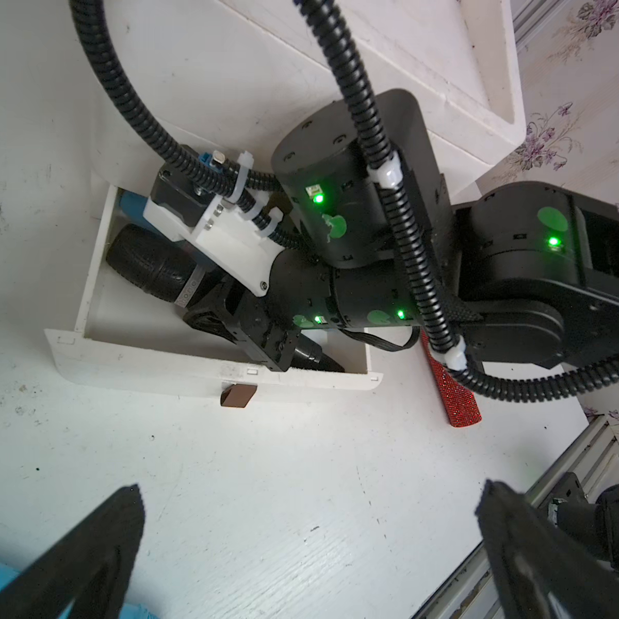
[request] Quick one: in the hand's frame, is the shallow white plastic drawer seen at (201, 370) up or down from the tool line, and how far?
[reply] The gripper should go 6.5cm down.
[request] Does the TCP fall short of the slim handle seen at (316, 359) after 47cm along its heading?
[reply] no
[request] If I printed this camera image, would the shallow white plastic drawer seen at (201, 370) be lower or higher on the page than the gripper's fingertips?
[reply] The shallow white plastic drawer seen at (201, 370) is higher in the camera image.
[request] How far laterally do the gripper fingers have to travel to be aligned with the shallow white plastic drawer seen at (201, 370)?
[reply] 8.2cm left or so.
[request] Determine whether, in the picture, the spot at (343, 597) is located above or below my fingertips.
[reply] The spot at (343, 597) appears below the fingertips in the picture.
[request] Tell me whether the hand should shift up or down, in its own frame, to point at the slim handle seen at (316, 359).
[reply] Move down.
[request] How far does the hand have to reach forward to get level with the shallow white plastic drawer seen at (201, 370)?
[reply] 14.1cm or so.
